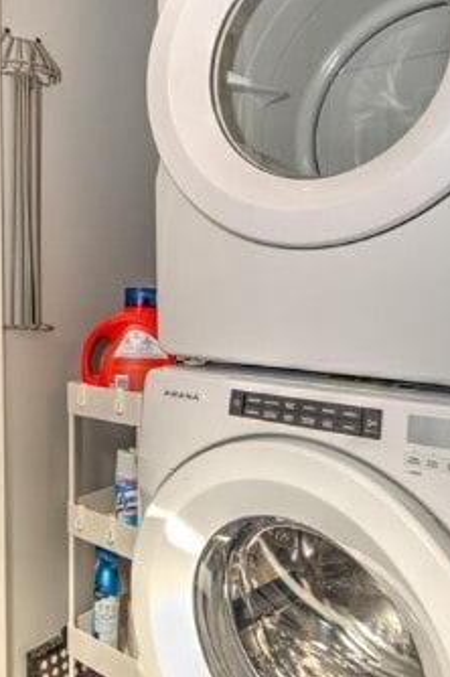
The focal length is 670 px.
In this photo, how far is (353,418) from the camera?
3.20 feet

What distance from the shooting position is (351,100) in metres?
1.20

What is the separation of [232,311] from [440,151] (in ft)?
1.32

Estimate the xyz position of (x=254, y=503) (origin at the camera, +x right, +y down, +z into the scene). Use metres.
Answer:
(0.04, 0.24, 1.05)

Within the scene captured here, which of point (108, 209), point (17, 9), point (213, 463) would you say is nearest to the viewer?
point (213, 463)

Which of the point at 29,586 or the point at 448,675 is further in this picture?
the point at 29,586

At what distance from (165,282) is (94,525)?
56 centimetres

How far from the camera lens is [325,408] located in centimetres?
100

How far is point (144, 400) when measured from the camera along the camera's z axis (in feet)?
3.93

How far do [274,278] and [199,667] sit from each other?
2.14 feet

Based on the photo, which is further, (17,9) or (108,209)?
(108,209)

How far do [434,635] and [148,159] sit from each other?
137 cm

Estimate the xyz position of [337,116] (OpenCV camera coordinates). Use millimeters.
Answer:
(199, -408, 1224)

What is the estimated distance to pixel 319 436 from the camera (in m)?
1.00

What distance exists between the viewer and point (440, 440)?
3.01ft

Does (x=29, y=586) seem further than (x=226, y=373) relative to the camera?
Yes

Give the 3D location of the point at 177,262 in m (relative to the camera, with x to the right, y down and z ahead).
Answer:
(-0.09, -0.14, 1.18)

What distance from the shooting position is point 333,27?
120cm

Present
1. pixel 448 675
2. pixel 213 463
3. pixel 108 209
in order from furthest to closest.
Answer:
pixel 108 209 > pixel 213 463 > pixel 448 675

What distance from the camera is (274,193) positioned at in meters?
1.04

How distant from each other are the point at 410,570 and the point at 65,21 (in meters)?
1.37

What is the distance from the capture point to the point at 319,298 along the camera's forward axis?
103 centimetres

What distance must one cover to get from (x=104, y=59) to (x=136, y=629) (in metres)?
1.31
